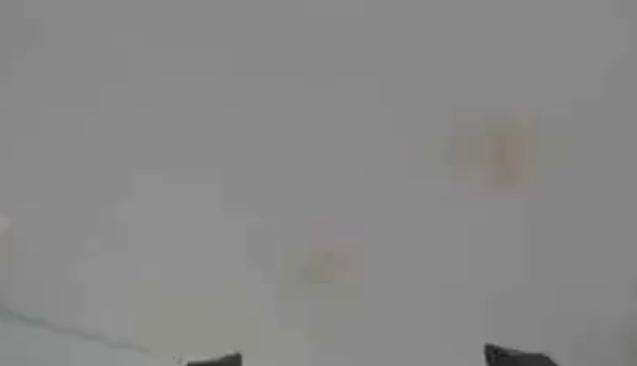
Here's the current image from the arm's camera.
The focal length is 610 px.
Using depth, how far is the surface at [155, 173] from the surface at [91, 65]?
A: 13.3 cm
B: 18.9 cm
A: 13.3 cm
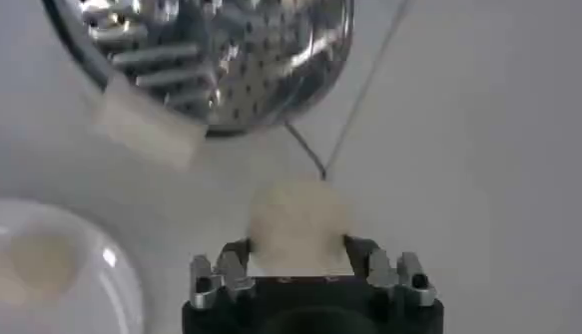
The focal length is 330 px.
Using depth, how far is the surface at [238, 154] from the surface at [402, 167]?
A: 36.4 cm
B: 11.1 cm
C: 20.1 cm
D: 6.1 cm
A: 36.4 cm
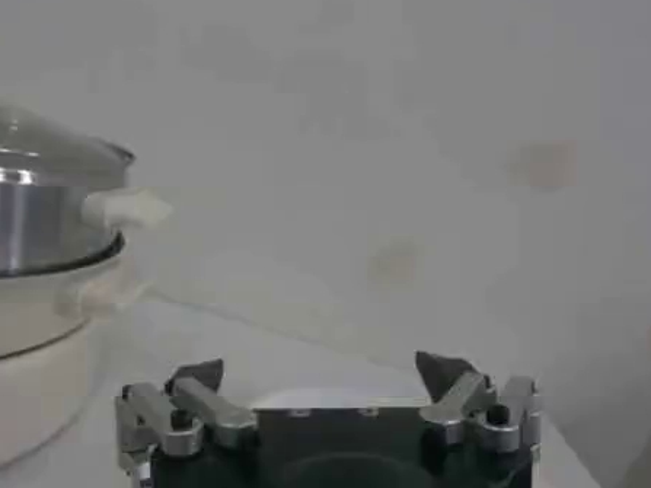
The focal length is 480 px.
Using depth, how far is the surface at [640, 50] from the surface at [19, 181]?
A: 142.2 cm
B: 67.4 cm
B: 67.4 cm
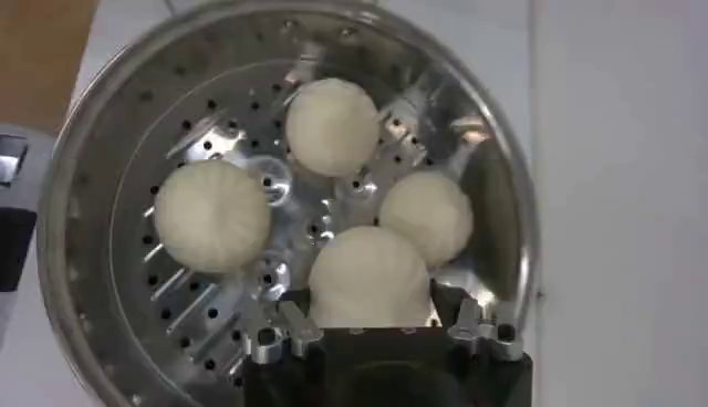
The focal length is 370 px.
Using depth, how far is the surface at [71, 23] from the surface at [549, 133]?
A: 141.0 cm
B: 100.0 cm
A: 141.0 cm
